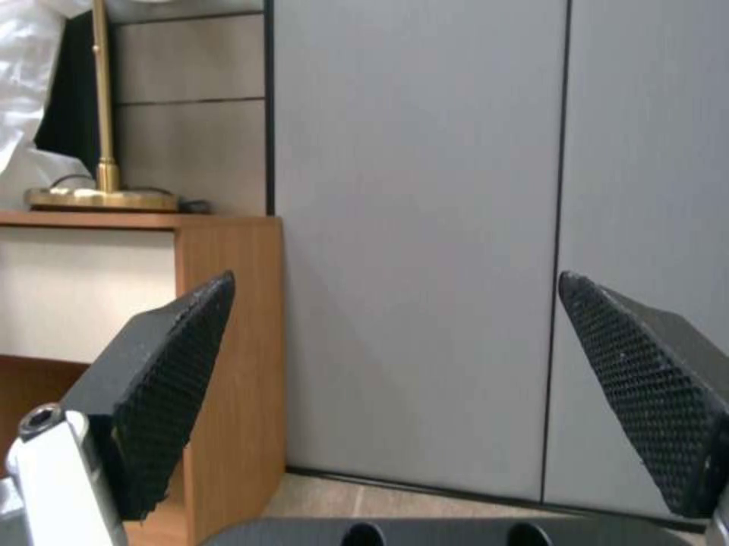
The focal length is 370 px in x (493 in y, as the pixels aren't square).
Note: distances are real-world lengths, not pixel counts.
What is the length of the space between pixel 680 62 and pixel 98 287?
2.793ft

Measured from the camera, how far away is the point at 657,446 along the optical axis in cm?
8.3

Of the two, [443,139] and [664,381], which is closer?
[664,381]

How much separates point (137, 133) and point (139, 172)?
0.212 ft

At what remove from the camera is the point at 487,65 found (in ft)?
2.016

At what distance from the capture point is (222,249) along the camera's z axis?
553 millimetres

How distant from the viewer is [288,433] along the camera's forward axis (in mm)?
801

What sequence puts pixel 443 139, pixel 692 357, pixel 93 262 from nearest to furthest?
1. pixel 692 357
2. pixel 93 262
3. pixel 443 139

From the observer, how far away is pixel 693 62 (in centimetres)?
54.1

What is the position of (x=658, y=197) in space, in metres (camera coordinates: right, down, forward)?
(0.465, -0.091, 0.574)

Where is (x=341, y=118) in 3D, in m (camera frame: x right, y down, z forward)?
(-0.042, -0.219, 0.691)

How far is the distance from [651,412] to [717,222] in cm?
67.7

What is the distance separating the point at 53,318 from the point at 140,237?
173mm

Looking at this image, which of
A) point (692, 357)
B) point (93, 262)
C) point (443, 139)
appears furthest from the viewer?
point (443, 139)

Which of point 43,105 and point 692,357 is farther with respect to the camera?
point 43,105

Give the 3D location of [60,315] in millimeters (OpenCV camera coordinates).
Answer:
(-403, 41, 488)

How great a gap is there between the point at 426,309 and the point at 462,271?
8.6 cm

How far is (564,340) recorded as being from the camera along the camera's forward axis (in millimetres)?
639

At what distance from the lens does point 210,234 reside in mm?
520

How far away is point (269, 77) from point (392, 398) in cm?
53.2

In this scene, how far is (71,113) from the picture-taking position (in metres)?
0.749

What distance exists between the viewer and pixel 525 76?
0.602 metres

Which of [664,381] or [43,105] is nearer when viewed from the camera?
[664,381]
